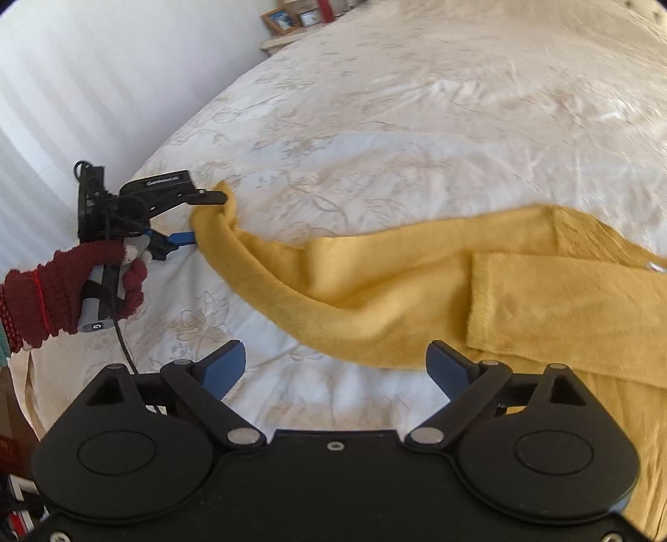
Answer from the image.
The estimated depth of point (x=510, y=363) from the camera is 190 mm.
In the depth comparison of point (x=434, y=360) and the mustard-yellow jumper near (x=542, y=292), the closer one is point (x=434, y=360).
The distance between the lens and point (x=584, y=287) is 195 mm.
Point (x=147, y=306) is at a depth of 318 mm.
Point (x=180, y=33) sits 927 mm from the camera.
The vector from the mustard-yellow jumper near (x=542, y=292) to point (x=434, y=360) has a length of 155 mm.
